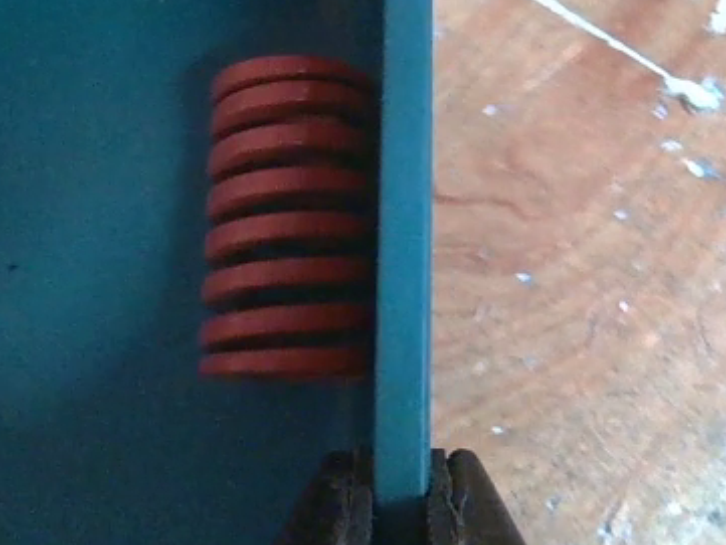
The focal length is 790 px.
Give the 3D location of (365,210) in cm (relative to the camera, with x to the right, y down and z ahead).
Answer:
(0.0, -1.0, 12.2)

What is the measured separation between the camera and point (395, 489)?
7.9 cm

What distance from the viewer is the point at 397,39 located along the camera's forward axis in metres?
0.086

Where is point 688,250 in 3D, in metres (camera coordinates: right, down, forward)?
(0.062, -0.004, 0.147)

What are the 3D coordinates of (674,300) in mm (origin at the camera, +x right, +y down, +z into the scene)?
(59, 5, 146)

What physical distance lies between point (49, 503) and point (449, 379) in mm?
72

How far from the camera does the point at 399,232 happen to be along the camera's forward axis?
0.083 meters

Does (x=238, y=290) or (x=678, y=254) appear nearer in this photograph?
(x=238, y=290)

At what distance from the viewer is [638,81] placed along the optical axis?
6.04 inches

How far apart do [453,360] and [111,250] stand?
6.5 centimetres

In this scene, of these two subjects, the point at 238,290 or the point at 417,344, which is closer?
the point at 417,344

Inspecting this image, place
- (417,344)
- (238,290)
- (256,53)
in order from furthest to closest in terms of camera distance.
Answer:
(256,53) → (238,290) → (417,344)

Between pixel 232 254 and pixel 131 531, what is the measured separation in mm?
49

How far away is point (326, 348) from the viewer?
0.116m

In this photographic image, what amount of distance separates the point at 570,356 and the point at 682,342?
0.021 meters

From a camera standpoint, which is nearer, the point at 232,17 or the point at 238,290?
the point at 238,290

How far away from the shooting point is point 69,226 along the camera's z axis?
0.143 metres

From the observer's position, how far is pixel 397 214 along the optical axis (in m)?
0.083

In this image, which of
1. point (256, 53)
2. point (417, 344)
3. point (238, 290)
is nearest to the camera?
point (417, 344)

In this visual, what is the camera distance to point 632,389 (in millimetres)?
144

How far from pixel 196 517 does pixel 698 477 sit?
0.287 feet

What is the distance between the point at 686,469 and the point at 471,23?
0.314 ft

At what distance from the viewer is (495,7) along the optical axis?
159mm
